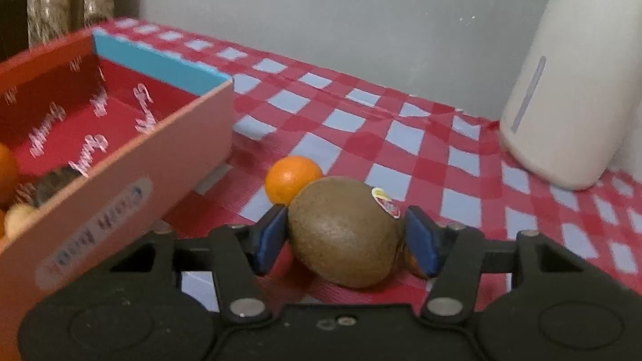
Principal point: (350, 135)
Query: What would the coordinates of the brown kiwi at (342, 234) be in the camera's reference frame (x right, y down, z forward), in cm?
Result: [-0.1, 4.0, 12.5]
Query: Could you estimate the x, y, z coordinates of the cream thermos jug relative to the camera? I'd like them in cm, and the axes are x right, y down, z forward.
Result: [19.4, -3.2, 23.1]
